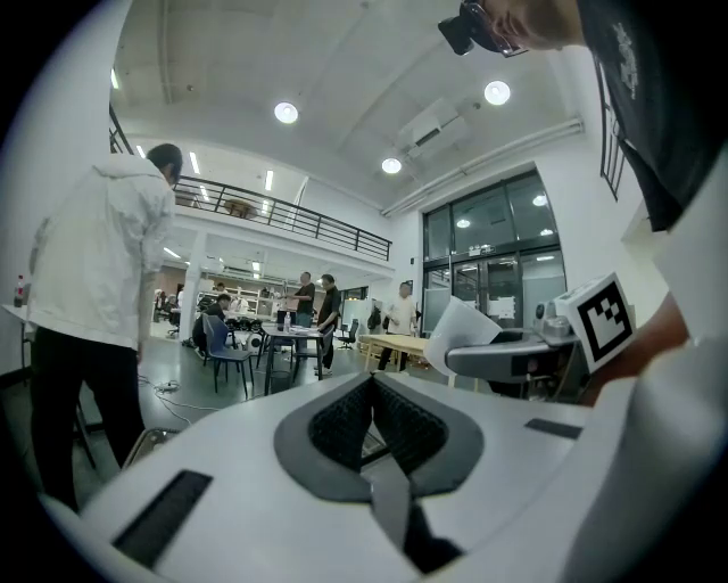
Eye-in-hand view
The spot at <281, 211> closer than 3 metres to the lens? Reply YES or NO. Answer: NO
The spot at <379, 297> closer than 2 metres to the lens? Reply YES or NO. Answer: NO
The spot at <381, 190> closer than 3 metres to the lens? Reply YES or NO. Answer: NO
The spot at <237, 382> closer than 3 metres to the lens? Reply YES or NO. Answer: YES
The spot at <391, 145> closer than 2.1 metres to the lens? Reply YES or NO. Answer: NO
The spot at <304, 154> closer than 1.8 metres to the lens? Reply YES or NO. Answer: NO
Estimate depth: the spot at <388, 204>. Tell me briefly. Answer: From the viewpoint of this photo, the spot at <388, 204> is 5.58 metres away.
